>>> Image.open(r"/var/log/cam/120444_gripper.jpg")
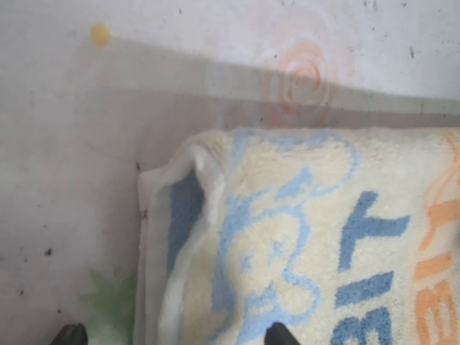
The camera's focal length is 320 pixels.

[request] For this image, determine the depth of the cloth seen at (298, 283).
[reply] Estimated at 11.7 cm.
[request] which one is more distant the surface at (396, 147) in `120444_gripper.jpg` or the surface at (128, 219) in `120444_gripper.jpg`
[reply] The surface at (396, 147) in `120444_gripper.jpg` is more distant.
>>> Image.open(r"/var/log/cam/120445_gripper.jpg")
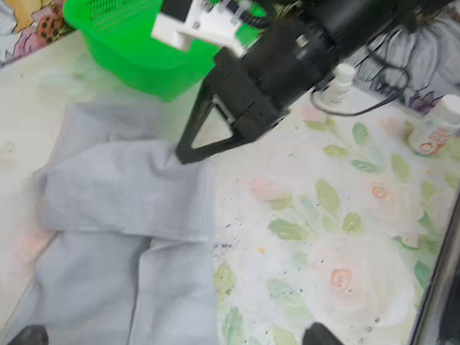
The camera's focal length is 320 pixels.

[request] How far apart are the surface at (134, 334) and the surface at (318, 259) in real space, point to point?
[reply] The distance is about 23.4 cm.
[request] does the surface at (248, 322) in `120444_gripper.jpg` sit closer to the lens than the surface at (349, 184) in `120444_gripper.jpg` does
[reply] yep
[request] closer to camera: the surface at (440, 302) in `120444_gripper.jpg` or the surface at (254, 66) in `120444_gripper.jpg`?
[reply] It's the surface at (254, 66) in `120444_gripper.jpg`.
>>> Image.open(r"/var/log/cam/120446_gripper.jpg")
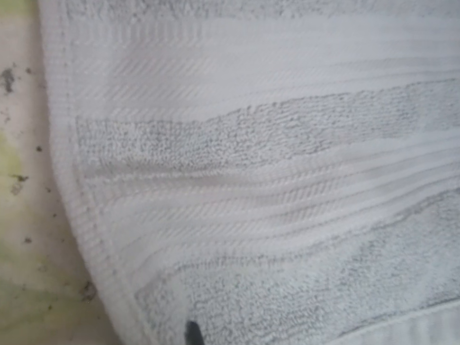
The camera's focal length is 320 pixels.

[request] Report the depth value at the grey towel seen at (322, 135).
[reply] 11.6 cm or so.
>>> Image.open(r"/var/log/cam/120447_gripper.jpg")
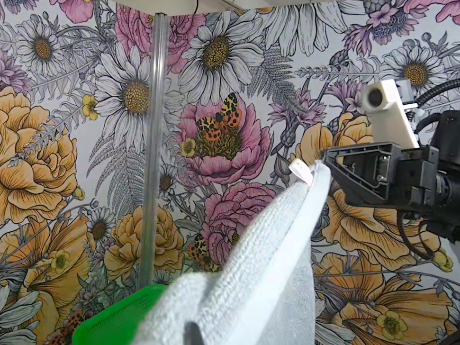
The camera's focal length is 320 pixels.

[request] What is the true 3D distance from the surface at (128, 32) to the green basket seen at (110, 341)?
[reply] Around 85.8 cm.
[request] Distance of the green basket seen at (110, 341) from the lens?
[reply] Its depth is about 89.6 cm.
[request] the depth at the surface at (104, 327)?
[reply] Looks like 89.5 cm.
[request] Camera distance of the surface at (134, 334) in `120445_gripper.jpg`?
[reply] The depth is 31.3 cm.
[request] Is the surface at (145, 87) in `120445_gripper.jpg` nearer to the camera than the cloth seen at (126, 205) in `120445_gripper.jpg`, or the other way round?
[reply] Pretty sure it's the cloth seen at (126, 205) in `120445_gripper.jpg`.
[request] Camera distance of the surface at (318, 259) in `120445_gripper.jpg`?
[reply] It's about 42.0 cm away.
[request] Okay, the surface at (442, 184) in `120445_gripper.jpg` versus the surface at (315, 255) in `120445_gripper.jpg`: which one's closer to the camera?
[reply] The surface at (315, 255) in `120445_gripper.jpg` sits closer.
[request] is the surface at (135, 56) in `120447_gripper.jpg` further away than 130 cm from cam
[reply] nope
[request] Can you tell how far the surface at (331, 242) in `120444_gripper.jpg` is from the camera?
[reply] Around 12.6 cm.
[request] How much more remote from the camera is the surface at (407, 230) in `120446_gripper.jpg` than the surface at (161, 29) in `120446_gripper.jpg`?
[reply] Roughly 4.7 cm farther from the camera.
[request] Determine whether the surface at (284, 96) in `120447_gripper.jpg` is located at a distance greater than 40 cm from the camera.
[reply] yep
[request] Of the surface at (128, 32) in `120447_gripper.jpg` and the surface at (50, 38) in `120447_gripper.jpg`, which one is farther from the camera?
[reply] Looks like the surface at (128, 32) in `120447_gripper.jpg`.
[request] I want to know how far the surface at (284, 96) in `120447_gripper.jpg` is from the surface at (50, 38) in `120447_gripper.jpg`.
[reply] 60.2 cm
